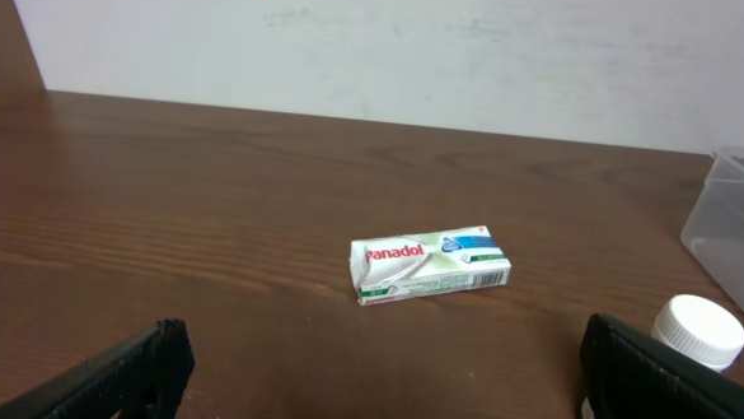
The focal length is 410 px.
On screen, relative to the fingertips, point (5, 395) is lower.
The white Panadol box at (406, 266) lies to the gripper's right.
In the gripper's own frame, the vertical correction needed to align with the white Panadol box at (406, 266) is 11.9cm down.
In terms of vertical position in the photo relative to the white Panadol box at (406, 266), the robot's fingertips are further down.
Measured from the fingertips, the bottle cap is 16.2cm away.
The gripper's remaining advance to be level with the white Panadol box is 18.7cm.
